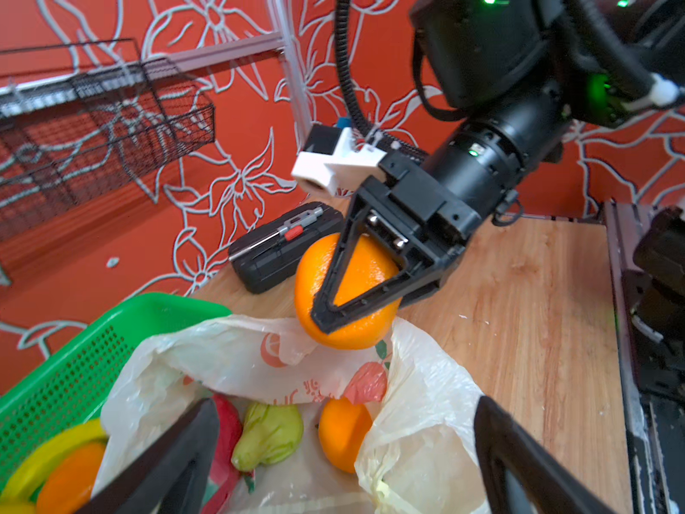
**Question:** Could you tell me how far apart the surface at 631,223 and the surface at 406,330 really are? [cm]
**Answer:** approximately 54.7 cm

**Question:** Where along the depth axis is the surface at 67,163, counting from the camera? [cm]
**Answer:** approximately 45.3 cm

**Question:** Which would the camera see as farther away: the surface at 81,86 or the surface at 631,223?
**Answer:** the surface at 631,223

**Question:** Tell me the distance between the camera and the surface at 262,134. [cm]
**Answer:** approximately 75.3 cm

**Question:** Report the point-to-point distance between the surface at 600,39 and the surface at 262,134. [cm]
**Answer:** approximately 73.0 cm

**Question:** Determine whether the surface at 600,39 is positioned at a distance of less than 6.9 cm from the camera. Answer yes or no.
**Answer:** no

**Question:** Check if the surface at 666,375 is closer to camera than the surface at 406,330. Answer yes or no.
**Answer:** no

